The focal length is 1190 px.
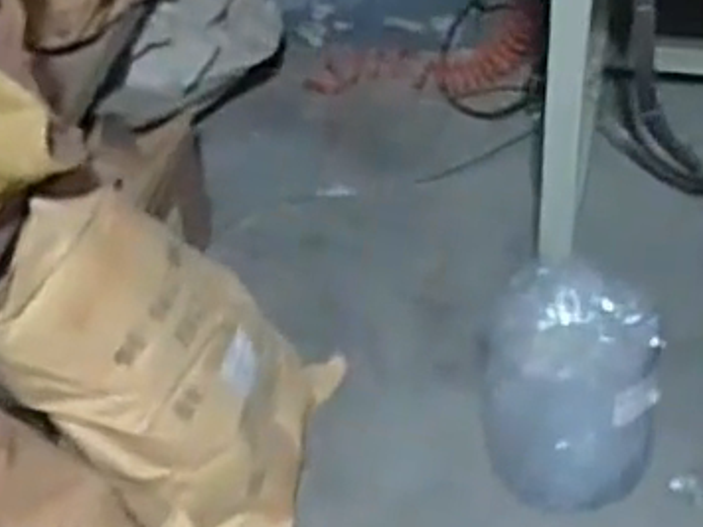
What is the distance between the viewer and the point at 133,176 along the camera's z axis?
177.0 cm

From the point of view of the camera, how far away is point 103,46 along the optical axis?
1.70 m

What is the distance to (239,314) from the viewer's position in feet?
5.11

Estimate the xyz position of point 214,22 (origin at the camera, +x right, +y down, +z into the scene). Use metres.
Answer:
(-0.238, -0.420, 2.055)

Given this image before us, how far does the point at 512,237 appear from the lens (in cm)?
194.5

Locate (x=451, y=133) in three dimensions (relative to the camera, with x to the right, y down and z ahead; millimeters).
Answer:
(195, -255, 2301)

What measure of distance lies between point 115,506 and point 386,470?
37.4cm

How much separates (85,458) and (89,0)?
2.012ft

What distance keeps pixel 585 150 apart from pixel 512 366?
0.65 m

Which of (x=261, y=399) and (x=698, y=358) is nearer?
(x=261, y=399)

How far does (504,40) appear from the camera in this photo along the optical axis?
2311mm

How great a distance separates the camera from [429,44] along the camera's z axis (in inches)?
91.69

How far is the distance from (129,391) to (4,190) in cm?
27.3

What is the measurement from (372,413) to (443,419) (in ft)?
0.33

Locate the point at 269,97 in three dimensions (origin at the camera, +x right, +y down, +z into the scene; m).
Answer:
(-0.159, -0.323, 2.296)

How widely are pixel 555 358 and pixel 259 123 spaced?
100.2 cm

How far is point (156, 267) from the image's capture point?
140.3 centimetres

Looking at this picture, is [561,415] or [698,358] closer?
[561,415]

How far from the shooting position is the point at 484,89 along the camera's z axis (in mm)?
2302

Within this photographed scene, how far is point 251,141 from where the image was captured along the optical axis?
2292mm
